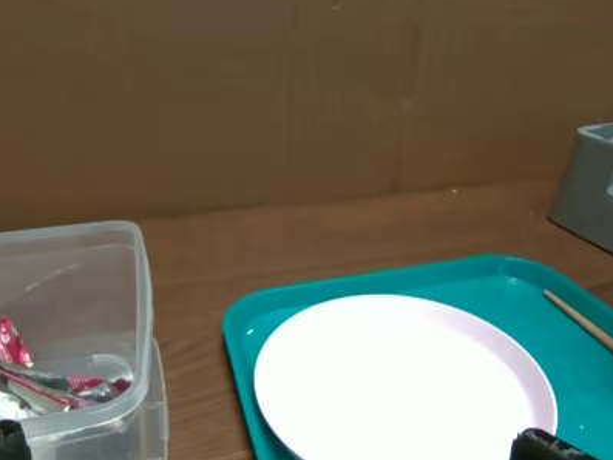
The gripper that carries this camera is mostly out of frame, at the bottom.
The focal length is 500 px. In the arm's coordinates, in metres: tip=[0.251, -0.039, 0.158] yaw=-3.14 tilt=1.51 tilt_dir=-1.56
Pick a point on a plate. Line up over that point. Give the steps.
Plate: at (402, 391)
Going straight down, the gripper lands: below the picture
Gap right in the picture ≈ 0.086 m
Gap up in the picture ≈ 0.188 m
Picture right, in the arm's axes = (cos(yaw), sin(yaw)) = (cos(-3.14), sin(-3.14)) = (-1.000, -0.002)
Picture up, in the arm's axes = (-sin(yaw), cos(yaw)) = (0.002, -1.000)
Move = gap right × picture right + gap up × picture up = 0.086 × (-1.000, -0.002) + 0.188 × (0.002, -1.000) = (-0.086, -0.188) m
New position = tip + move = (0.251, -0.039) + (-0.086, -0.188) = (0.165, -0.227) m
Length of the move = √((-0.086)² + (-0.188)²) = 0.207 m
Already lined up (within 0.02 m)? 0.207 ≥ 0.02, so no
